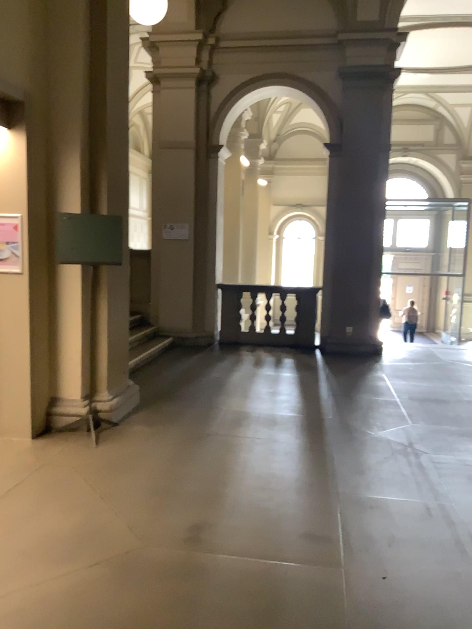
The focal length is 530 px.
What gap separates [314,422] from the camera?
15.6ft

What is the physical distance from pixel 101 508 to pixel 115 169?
2.94 m

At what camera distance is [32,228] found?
13.8 feet

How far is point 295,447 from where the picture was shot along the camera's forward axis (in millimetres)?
4152

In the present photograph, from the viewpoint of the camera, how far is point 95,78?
4.37 m

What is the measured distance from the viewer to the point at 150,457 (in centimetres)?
389

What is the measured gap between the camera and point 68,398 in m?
4.59

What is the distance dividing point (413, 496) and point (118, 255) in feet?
9.69

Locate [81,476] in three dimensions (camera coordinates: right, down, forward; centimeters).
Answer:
(-103, 113, 352)

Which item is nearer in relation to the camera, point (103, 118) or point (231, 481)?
point (231, 481)

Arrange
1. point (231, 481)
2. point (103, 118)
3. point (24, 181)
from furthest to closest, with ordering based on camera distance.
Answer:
point (103, 118) > point (24, 181) > point (231, 481)

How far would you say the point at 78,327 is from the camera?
446 centimetres

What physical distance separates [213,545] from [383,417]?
262cm

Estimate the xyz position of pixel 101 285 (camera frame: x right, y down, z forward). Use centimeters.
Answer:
(-111, -19, 436)

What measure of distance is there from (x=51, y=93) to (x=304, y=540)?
12.3ft

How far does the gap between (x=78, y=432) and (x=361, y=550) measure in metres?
2.54

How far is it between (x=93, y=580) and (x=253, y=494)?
3.90 feet

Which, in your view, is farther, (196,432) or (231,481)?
(196,432)

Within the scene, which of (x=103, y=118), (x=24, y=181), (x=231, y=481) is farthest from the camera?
(x=103, y=118)

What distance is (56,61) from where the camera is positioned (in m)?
4.19

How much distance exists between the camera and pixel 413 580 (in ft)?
8.28

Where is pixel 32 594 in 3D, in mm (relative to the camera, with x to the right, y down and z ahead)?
(-903, 1277, 2342)
